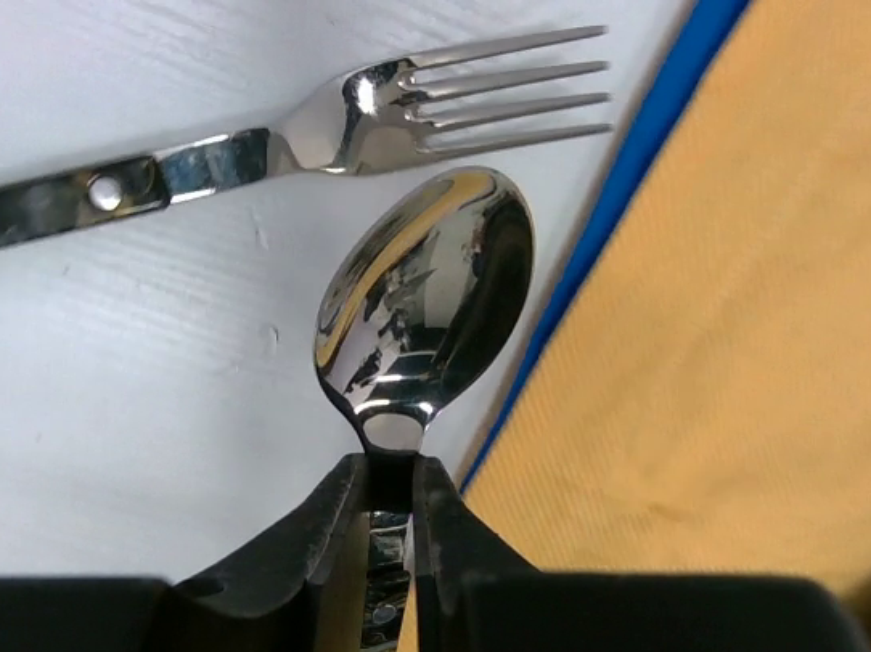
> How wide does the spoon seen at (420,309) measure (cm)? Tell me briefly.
3.4 cm or so.
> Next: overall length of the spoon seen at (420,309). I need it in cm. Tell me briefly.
It measures roughly 5.2 cm.
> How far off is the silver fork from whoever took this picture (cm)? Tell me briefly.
14.4 cm or so.
